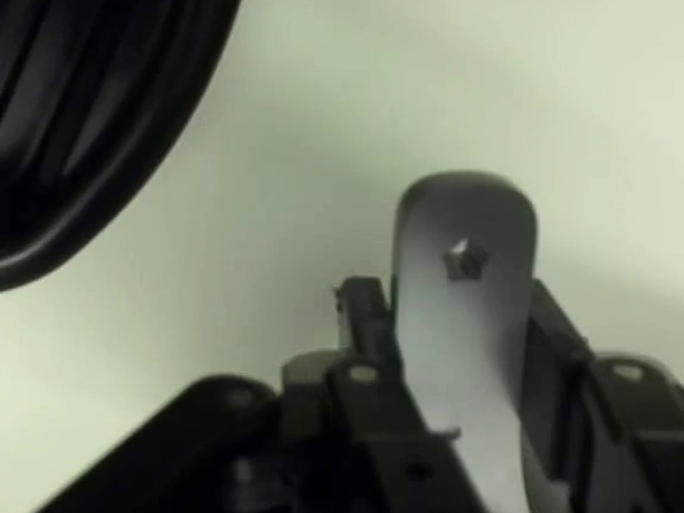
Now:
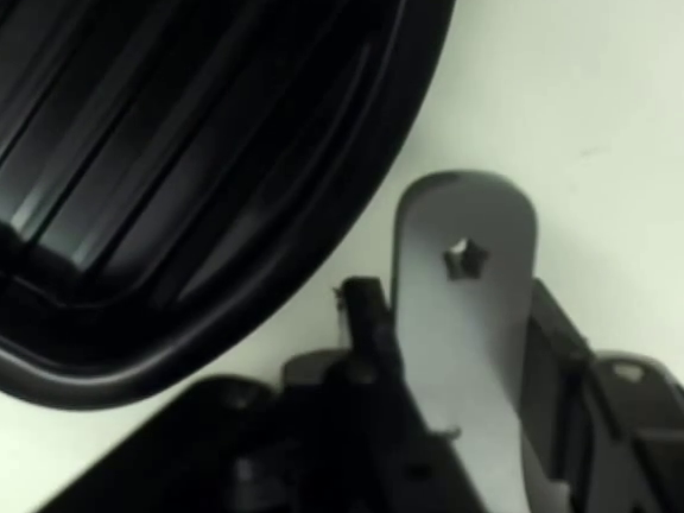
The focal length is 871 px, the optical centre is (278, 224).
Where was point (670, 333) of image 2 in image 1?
[527, 114]
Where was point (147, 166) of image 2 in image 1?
[6, 50]
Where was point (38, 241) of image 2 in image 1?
out of view
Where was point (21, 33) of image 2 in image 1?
out of view
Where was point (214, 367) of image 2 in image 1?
[116, 227]
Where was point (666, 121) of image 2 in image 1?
out of view
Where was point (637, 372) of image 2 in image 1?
on the gripper
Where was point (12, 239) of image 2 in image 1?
out of view
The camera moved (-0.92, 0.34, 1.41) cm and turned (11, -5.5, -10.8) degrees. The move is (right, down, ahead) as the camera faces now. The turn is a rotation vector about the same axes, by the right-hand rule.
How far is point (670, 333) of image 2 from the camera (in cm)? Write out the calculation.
In image 1: (527, 114)
Lens distortion: small
With the camera's turn undone = (527, 114) rotated by (-11, 5.5, 10.8) degrees = (621, 338)
Disparity in x = 621 − 670 = -49 px
Pixels from centre = 621 − 278 = 343 px
Depth = (focal length × move right − pixels from centre × move ahead) / disparity = (871 × (-0.92) − 343 × 1.41) / (-49) = (-801.32 − 483.63) / (-49) = -1284.95 / (-49) = 26.2 cm
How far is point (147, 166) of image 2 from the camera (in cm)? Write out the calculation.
In image 1: (6, 50)
Lens distortion: small
With the camera's turn undone = (6, 50) rotated by (-11, 5.5, 10.8) degrees = (120, 183)
Disparity in x = 120 − 147 = -27 px
Pixels from centre = 120 − 278 = -158 px
Depth = (focal length × move right − pixels from centre × move ahead) / disparity = (871 × (-0.92) − (-158) × 1.41) / (-27) = (-801.32 − (-222.78)) / (-27) = -578.54 / (-27) = 21.4 cm
